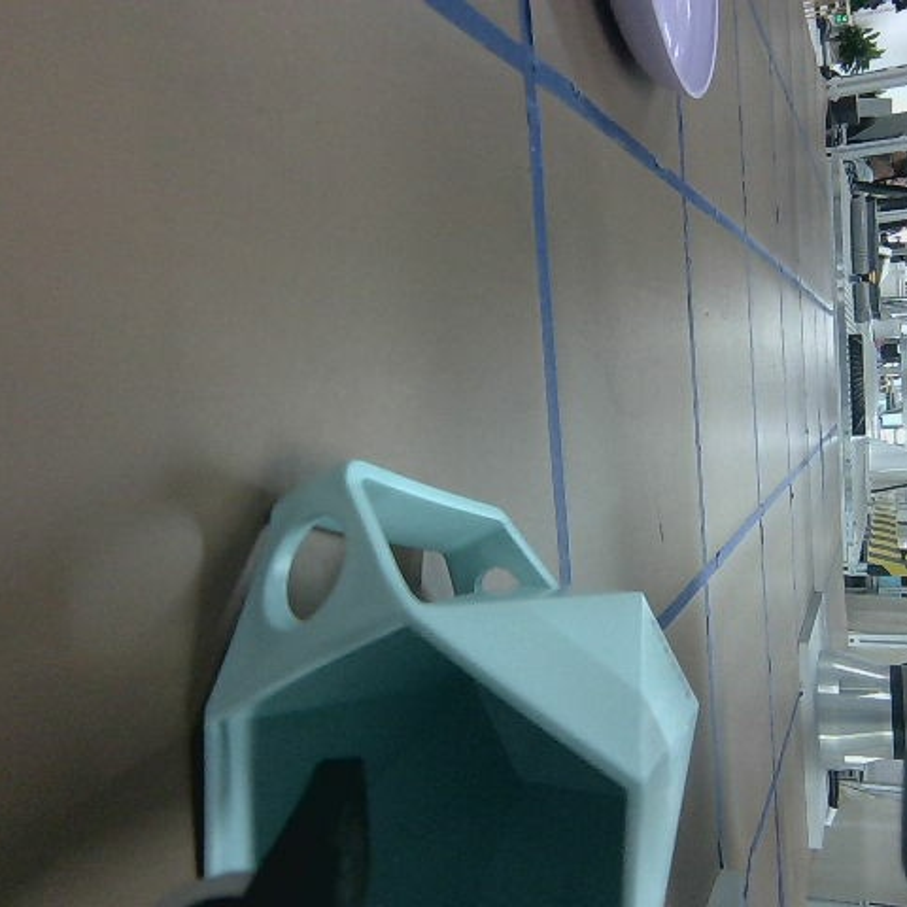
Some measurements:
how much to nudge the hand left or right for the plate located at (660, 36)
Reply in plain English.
For the plate: 28mm right.
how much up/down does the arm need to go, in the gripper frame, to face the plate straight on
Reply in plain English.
Moving 214mm up aligns it.
